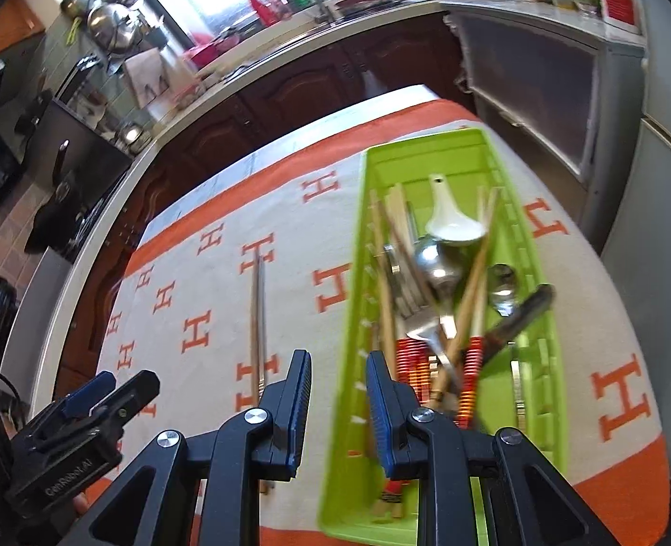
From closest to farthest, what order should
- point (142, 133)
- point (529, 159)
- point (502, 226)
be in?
point (502, 226), point (529, 159), point (142, 133)

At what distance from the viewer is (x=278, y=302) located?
26.2cm

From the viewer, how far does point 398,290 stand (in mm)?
190

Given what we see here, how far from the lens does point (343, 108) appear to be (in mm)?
868

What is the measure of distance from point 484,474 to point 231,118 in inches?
41.27

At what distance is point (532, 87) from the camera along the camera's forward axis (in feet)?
1.481

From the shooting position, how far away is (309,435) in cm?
18.1

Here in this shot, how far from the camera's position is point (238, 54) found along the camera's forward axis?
105.6cm

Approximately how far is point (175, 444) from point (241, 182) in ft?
1.467

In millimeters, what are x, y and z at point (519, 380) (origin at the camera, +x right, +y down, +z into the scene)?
(111, 62, 141)

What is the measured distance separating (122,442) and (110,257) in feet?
1.679

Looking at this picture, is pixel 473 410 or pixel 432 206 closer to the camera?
pixel 473 410

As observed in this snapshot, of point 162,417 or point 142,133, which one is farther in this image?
point 142,133

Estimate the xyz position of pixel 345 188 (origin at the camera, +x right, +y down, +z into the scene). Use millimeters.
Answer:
(11, -94, 316)

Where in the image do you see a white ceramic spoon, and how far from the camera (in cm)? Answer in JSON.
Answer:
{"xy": [452, 222], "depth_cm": 20.6}

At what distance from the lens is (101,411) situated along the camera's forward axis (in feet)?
0.343

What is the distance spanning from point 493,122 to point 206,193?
0.877 meters

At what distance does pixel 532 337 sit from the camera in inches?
5.60

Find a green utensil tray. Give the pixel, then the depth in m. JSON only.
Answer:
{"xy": [545, 334], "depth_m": 0.121}
